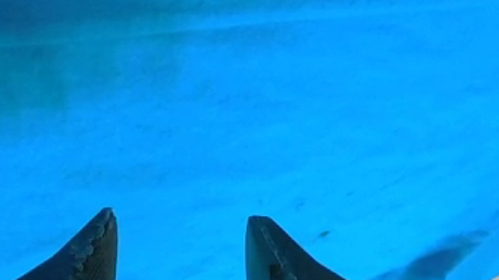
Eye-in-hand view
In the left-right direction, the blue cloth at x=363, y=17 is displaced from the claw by 60 mm right.
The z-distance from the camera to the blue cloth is 198 mm.
